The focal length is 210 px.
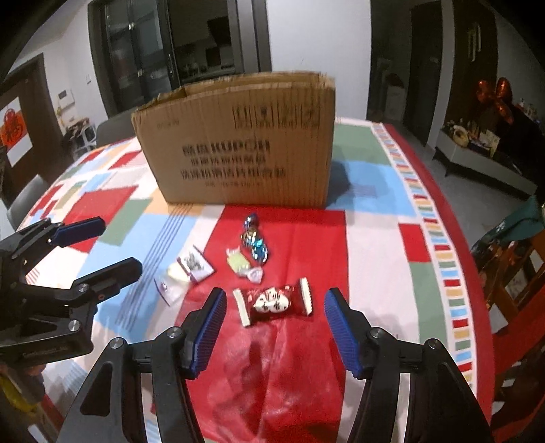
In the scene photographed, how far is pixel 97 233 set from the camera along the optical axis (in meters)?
0.144

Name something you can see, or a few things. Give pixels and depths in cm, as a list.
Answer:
- box (235, 143): 20.2 cm
- counter (375, 191): 28.1 cm
- red candy (273, 302): 16.6 cm

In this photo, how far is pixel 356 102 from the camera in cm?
105.7

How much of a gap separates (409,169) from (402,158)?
44 millimetres

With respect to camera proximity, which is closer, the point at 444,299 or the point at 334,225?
the point at 444,299

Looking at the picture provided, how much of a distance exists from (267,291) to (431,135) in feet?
9.144

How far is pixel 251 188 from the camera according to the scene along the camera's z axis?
24.9 cm

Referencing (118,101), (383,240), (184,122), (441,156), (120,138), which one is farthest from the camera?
(441,156)

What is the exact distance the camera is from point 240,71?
1.203 metres

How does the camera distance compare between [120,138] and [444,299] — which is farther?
[120,138]

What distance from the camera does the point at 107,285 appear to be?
0.093m

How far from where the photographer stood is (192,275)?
20.1 centimetres

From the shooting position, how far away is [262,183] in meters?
0.240

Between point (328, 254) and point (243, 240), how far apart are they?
9.2 cm

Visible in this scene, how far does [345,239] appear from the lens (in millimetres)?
228

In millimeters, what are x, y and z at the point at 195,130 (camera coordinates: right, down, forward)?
(-85, -111, 192)

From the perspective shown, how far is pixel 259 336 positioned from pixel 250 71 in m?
1.577

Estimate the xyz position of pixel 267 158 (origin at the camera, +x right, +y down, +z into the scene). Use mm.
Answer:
(-9, -80, 212)
